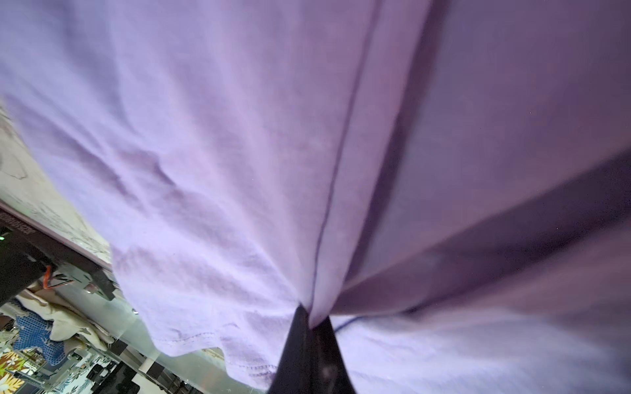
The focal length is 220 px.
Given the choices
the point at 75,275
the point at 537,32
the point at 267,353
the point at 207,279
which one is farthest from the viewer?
the point at 75,275

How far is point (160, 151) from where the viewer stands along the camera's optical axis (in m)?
0.075

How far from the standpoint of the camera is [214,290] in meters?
0.115

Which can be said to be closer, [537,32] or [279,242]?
[537,32]

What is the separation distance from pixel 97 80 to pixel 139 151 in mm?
22

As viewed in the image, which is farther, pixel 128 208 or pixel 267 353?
pixel 267 353

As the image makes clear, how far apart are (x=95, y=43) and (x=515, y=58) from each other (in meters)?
0.102

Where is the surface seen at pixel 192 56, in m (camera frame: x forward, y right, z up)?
(0.052, -0.028, 0.030)

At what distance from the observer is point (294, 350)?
0.069 metres

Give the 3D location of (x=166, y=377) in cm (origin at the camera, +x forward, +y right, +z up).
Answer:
(56.9, -37.0, -44.4)

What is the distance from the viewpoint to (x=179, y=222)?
92 millimetres

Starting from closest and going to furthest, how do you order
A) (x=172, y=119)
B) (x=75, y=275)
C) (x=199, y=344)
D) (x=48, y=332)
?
(x=172, y=119) → (x=199, y=344) → (x=75, y=275) → (x=48, y=332)

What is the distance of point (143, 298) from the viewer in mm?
142

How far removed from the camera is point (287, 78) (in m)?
0.049

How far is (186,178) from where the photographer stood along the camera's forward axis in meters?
0.077

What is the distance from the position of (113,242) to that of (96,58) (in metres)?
0.103

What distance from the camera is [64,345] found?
49.8cm

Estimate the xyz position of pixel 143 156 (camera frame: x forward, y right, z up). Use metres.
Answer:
(0.079, -0.059, 0.012)

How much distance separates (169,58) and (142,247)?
10.2 cm

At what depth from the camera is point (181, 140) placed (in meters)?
0.066

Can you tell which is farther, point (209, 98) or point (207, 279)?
point (207, 279)

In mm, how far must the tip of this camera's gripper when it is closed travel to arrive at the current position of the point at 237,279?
40

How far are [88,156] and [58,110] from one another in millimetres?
17

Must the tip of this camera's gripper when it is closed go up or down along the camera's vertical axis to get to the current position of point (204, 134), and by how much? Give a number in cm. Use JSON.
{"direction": "up", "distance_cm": 6.6}

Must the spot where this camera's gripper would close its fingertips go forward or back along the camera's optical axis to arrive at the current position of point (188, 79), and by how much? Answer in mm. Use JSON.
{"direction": "back", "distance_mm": 40}

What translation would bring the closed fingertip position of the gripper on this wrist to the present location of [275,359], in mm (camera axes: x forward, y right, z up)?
(42, -22, -45)
